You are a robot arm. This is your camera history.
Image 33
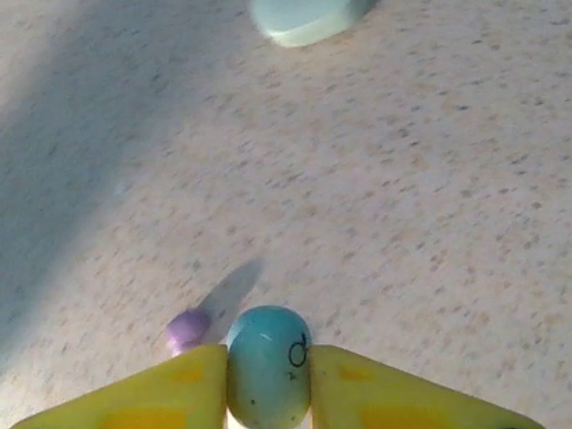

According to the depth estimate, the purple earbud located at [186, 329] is 27 cm from the camera.
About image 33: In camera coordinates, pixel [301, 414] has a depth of 9 cm.
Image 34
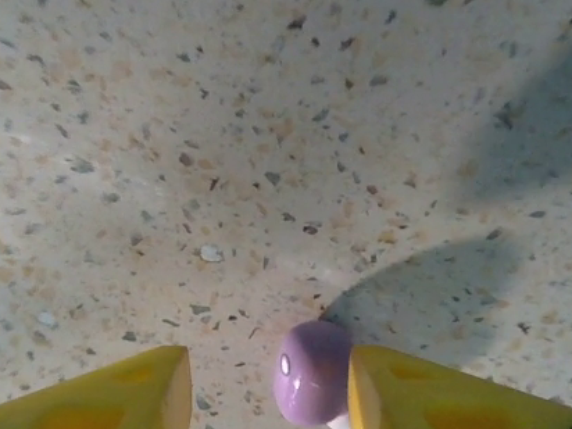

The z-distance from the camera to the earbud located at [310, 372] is 11 cm.
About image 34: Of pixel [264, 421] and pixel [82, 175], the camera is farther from pixel [264, 421].
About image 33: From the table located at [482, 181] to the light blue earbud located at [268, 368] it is 18 cm.
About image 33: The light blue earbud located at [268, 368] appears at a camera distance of 9 cm.
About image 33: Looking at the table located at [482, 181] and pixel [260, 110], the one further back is pixel [260, 110].
